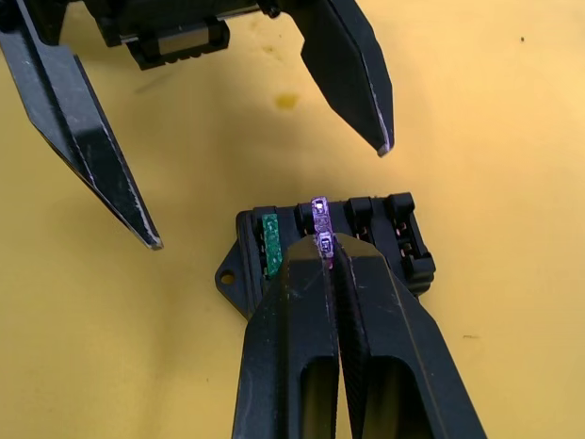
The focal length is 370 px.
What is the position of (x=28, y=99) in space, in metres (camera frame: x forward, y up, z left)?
(0.089, 0.029, 0.064)

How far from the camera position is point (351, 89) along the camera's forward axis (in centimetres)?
12.4

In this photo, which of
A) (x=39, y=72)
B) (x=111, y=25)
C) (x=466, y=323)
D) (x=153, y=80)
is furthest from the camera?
(x=153, y=80)

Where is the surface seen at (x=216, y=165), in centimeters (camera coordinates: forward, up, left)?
(15.3, 2.3, 3.2)

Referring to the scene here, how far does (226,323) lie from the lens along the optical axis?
128 mm

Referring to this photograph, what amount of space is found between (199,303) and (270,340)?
72 millimetres

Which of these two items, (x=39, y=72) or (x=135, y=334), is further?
(x=135, y=334)

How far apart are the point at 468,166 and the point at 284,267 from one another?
0.411 ft

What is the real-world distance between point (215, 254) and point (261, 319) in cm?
7.4

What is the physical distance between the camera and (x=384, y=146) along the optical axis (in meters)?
0.118

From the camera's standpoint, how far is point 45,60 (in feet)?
0.297

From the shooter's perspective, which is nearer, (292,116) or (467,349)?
(467,349)

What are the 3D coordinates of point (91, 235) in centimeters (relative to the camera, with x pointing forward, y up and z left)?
(13.4, -0.6, 7.3)

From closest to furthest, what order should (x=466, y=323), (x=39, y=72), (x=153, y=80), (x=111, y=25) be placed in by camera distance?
(x=39, y=72)
(x=111, y=25)
(x=466, y=323)
(x=153, y=80)

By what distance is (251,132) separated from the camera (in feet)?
0.532

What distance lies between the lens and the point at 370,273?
0.074 m

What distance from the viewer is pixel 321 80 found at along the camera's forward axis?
0.139m

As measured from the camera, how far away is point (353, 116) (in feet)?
0.424

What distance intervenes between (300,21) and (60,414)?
0.153 m

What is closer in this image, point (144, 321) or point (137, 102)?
point (144, 321)

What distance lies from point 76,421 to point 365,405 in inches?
3.77

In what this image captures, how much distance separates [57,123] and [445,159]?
5.84 inches

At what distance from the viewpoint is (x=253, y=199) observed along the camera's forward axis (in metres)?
0.149
